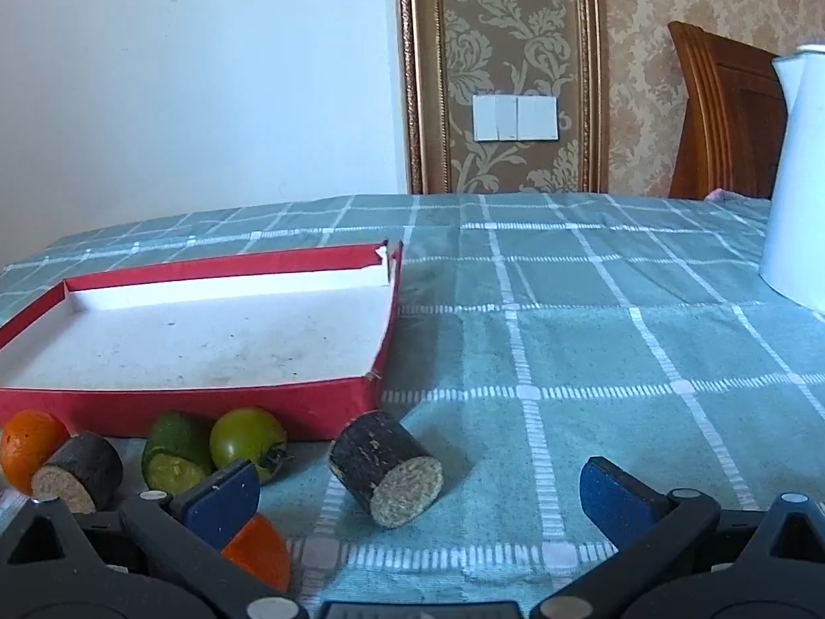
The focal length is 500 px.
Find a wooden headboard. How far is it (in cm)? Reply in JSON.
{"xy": [725, 113], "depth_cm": 86.6}
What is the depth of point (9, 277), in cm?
53.7
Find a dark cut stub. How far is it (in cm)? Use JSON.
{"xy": [388, 477], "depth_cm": 17.0}
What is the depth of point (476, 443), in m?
0.223
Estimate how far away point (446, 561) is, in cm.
16.7
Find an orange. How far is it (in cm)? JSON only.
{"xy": [258, 551], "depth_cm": 14.1}
